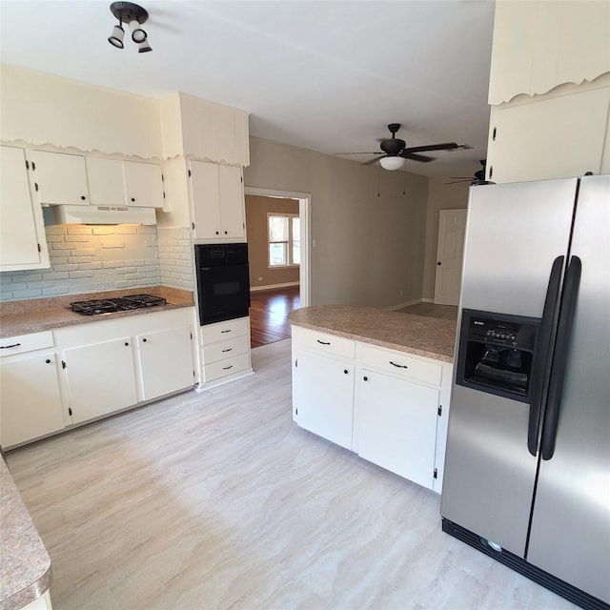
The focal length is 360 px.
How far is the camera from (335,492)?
2213mm

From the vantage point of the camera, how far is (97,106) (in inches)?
116

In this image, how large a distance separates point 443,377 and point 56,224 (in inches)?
127

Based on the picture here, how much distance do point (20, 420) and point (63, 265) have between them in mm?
1335

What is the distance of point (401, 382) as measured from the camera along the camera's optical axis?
82.7 inches

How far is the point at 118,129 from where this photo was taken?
3080mm

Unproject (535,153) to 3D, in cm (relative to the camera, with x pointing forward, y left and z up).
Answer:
(171, -108, 71)

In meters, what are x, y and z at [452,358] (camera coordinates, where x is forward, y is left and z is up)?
(1.84, -0.75, -0.27)

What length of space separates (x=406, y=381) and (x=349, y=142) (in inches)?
142

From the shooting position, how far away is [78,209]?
290 cm

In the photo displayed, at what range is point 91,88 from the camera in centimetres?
288

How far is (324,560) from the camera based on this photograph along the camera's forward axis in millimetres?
1753

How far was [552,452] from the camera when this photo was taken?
1481 mm

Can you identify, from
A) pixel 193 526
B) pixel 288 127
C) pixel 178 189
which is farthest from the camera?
pixel 288 127

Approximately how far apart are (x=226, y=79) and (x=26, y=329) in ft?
7.66

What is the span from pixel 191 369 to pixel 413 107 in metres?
3.25

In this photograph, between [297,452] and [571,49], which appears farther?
[297,452]

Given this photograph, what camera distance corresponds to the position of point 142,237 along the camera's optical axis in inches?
144

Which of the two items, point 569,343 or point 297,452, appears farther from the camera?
point 297,452

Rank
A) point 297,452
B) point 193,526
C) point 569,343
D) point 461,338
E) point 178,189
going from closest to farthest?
point 569,343
point 461,338
point 193,526
point 297,452
point 178,189

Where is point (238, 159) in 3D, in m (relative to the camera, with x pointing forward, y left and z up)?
(3.57, 0.65, 1.43)

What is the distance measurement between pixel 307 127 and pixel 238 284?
6.22 feet

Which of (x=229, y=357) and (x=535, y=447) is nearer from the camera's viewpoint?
(x=535, y=447)
